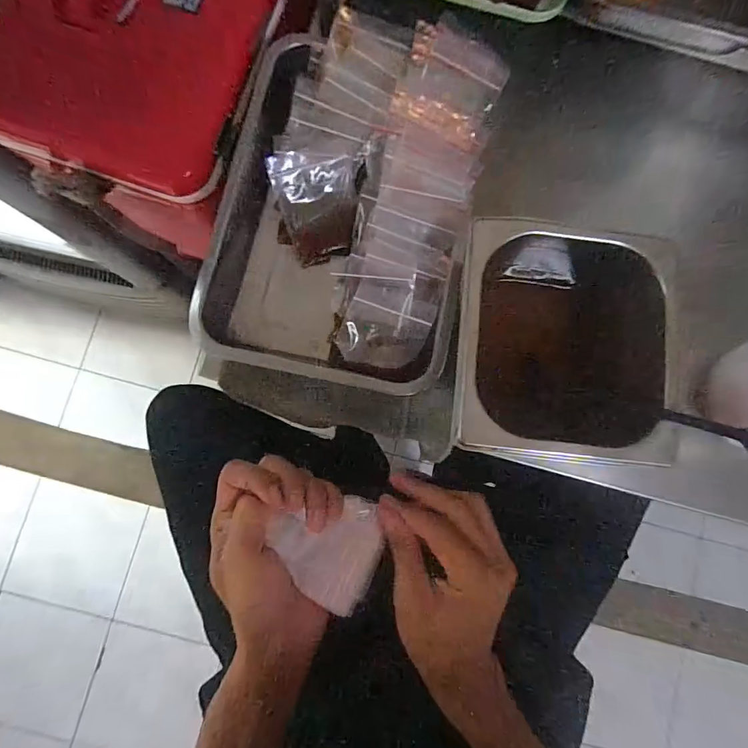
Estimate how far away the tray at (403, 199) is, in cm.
38.1
